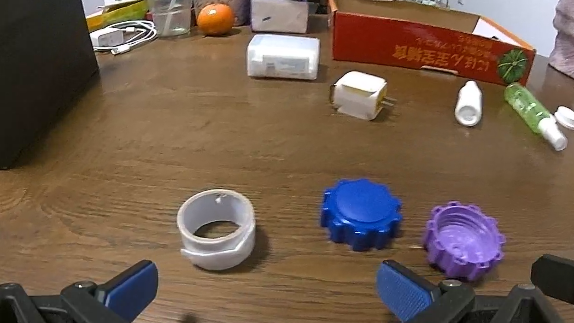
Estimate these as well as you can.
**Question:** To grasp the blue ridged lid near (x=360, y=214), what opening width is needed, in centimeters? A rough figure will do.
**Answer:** Something like 5 centimeters.

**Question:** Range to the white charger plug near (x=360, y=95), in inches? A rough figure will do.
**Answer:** It's 13 inches away.

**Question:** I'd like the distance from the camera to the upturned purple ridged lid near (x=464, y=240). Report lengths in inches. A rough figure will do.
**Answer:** It's roughly 8 inches from the lens.

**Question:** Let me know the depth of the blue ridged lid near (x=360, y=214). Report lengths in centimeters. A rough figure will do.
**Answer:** 21 centimeters or so.

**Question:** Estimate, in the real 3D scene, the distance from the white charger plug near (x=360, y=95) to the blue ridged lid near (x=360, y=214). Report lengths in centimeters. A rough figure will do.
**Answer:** Approximately 16 centimeters.

